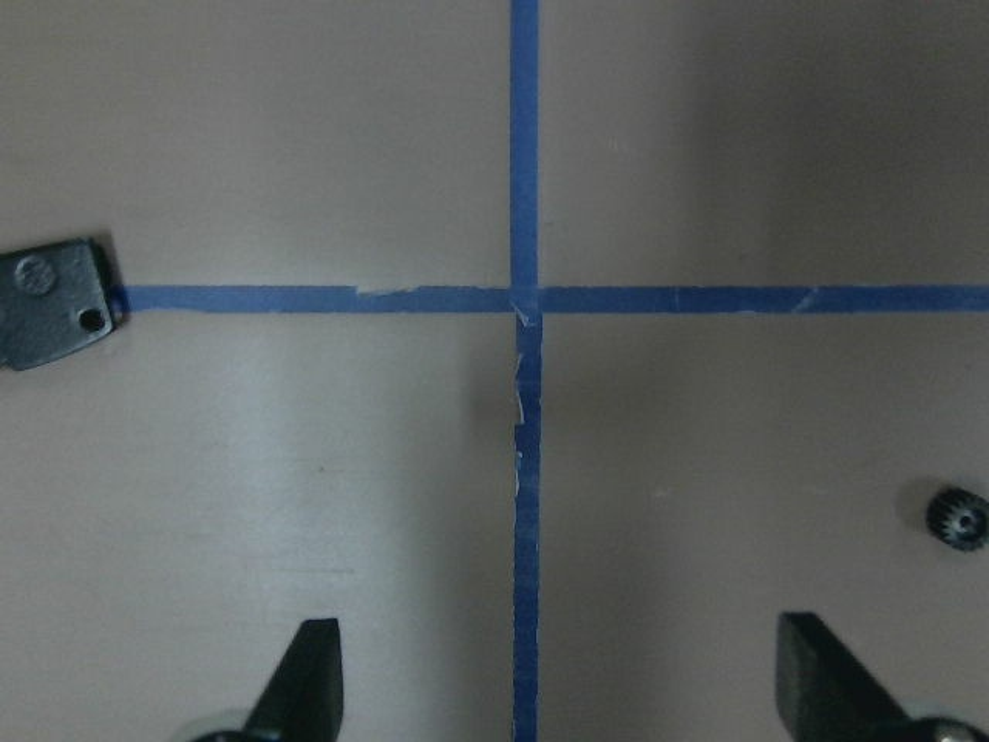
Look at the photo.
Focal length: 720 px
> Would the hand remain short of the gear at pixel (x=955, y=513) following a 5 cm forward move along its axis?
Yes.
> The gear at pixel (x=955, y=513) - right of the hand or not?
Yes.
